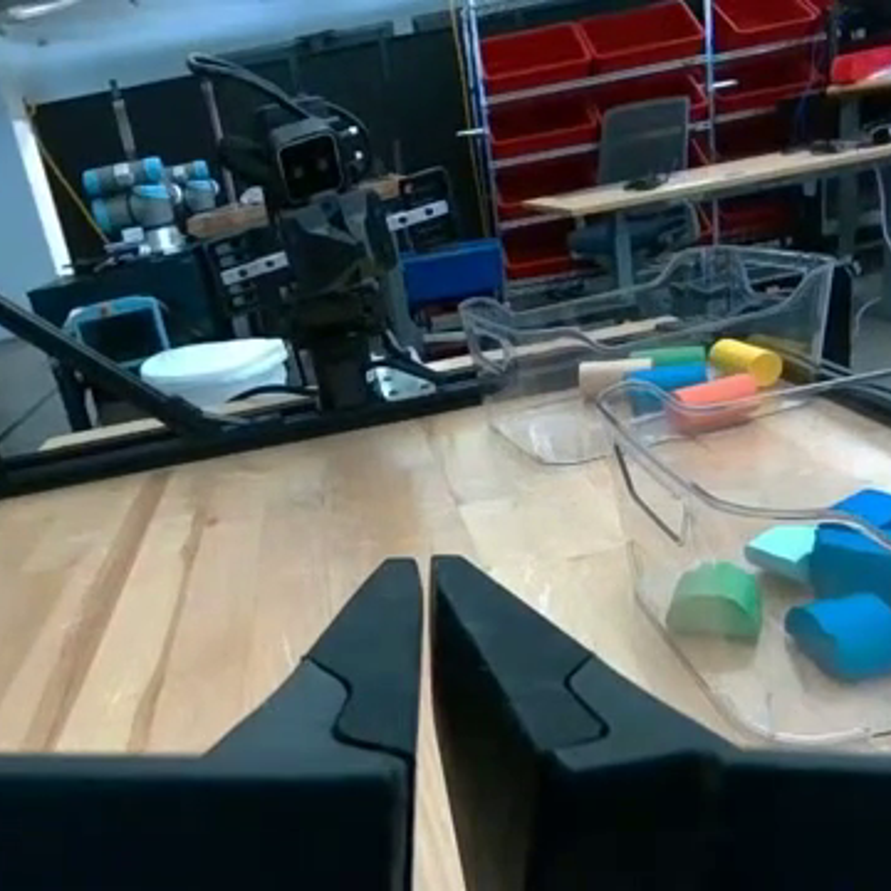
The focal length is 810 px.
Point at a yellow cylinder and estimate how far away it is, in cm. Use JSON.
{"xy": [738, 357], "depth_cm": 66.3}
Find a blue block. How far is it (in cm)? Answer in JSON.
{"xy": [852, 568], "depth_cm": 36.5}
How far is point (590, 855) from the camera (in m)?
0.052
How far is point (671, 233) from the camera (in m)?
3.408
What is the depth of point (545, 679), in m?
0.070
